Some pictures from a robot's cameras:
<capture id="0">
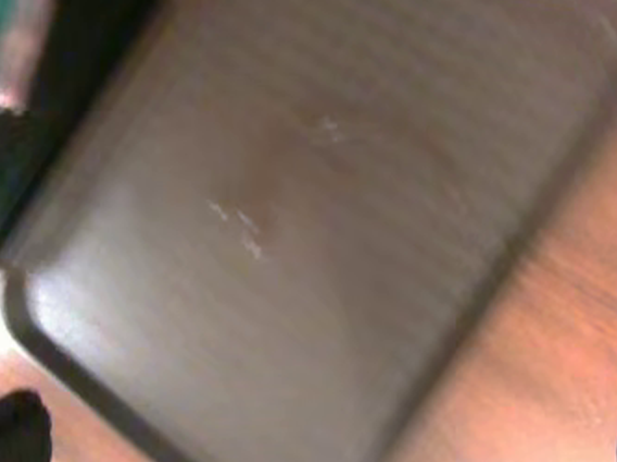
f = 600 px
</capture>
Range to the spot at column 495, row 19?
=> ~394 mm
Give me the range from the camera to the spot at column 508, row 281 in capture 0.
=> ~373 mm
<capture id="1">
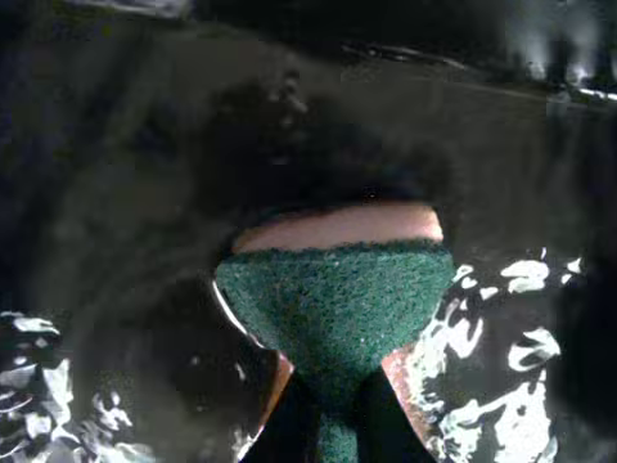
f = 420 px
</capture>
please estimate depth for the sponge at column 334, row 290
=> ~81 mm
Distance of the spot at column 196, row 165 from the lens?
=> ~95 mm
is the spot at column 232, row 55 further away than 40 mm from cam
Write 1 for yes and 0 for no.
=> 1
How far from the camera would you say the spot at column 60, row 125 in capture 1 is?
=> ~92 mm
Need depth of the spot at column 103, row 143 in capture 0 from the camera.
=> ~456 mm
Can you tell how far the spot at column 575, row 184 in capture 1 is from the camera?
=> ~99 mm
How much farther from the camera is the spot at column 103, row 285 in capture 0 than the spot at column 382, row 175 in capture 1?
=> 343 mm
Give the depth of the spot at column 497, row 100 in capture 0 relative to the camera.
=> ~387 mm
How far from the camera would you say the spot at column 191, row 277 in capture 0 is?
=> ~425 mm
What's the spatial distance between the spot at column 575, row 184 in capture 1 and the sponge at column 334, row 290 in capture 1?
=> ~68 mm
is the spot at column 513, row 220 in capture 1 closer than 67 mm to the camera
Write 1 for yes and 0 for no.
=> 0
